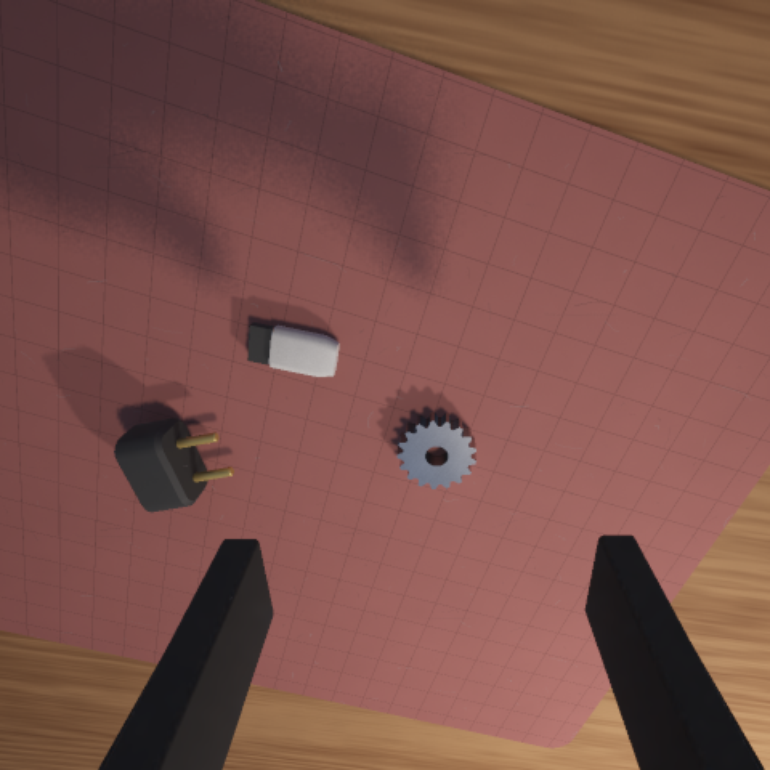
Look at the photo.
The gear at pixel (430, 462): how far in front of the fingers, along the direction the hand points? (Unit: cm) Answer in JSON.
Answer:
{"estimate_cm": 11.7}
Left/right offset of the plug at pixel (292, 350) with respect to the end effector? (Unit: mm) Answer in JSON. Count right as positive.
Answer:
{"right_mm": -58}
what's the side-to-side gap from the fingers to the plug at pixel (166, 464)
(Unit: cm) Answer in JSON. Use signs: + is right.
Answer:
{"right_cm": -11.6}
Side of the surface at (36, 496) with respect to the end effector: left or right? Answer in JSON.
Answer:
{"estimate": "left"}
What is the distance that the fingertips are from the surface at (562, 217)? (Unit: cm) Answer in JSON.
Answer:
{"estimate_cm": 14.8}
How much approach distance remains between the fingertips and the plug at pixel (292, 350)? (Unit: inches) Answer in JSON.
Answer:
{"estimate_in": 4.7}
